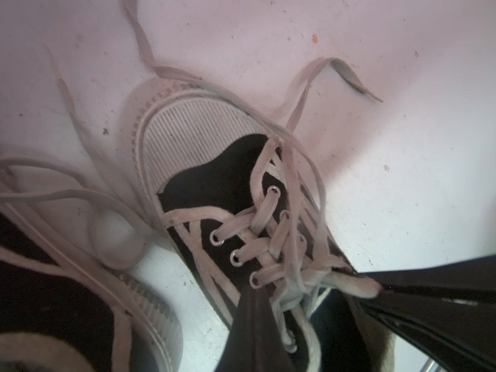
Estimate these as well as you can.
### Is the fingertip distance to the shoe at (39, 309) shorter than 30 mm?
A. Yes
B. No
B.

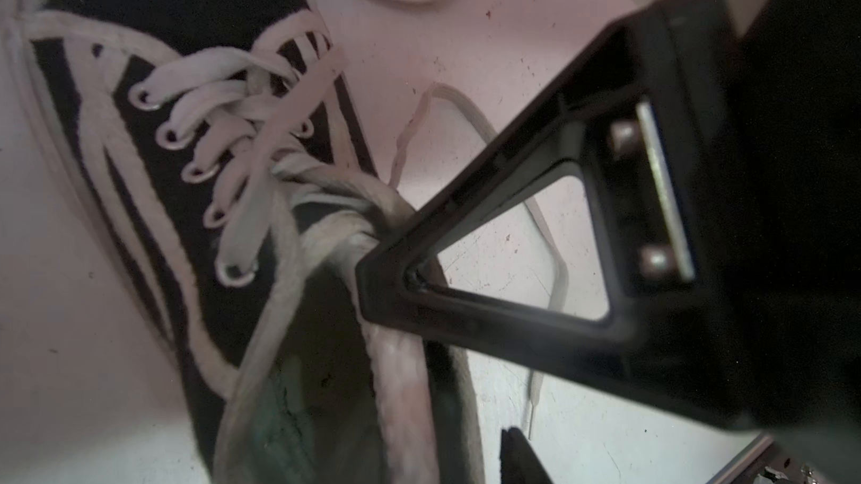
### Is the fingertip distance to the shoe at (174, 54) shorter than 100 mm?
A. Yes
B. No
B.

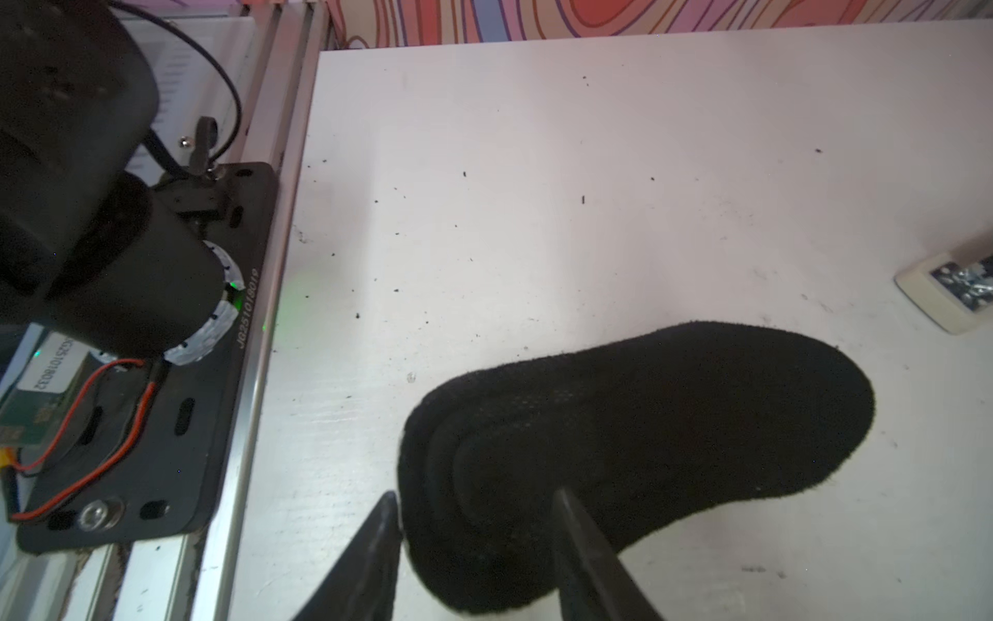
### Is the fingertip distance to the insole at (684, 419) shorter than 300 mm?
A. No
B. Yes
B.

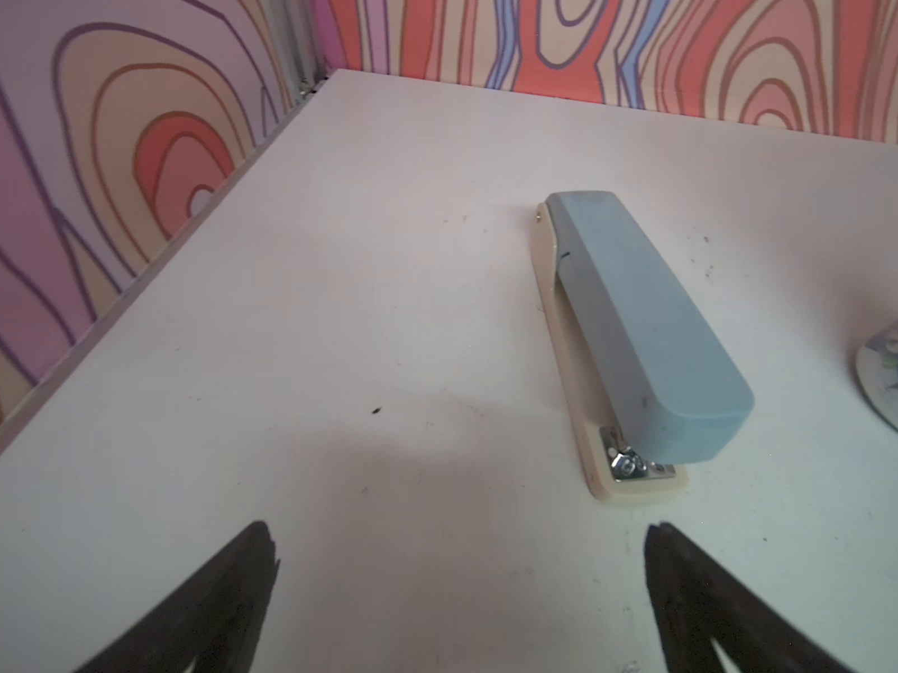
### Is the fingertip distance to the grey stapler at (653, 382) shorter than 40 mm?
A. No
B. Yes
A.

